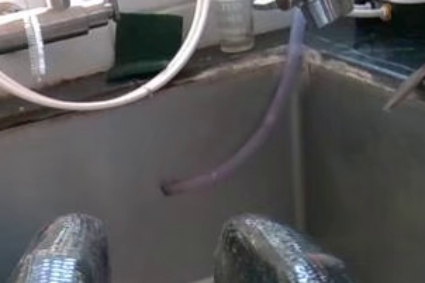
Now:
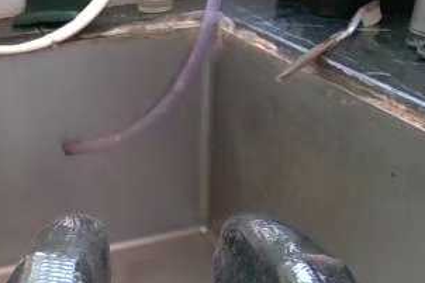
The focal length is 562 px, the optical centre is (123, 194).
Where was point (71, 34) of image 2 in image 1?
[163, 82]
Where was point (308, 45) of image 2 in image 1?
[406, 71]
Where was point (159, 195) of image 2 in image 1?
hidden
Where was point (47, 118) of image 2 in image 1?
[145, 163]
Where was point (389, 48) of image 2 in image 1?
out of view
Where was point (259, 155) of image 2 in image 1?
[360, 180]
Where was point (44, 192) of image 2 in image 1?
[146, 232]
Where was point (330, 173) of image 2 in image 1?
out of view
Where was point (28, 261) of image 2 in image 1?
on the gripper
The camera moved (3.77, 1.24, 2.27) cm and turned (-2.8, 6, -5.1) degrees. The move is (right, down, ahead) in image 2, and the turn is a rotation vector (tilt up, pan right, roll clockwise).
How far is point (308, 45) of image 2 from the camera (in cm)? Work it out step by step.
Same point in image 1: (406, 71)
Lens distortion: small
With the camera's turn undone = (406, 71) rotated by (2.8, -6, 5.1) degrees = (349, 71)
Parallax in x = 349 - 308 = 41 px
Pixels from centre = 349 - 123 = 226 px
Depth = (focal length * move right - pixels from centre * move ahead) / parallax = (562 * 3.77 - 226 * 2.27) / 41 = (2118.74 - 513.02) / 41 = 1605.72 / 41 = 39.2 cm
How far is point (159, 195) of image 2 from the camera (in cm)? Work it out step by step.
Same point in image 1: hidden, so can't triangulate
Depth ~ 56.7 cm
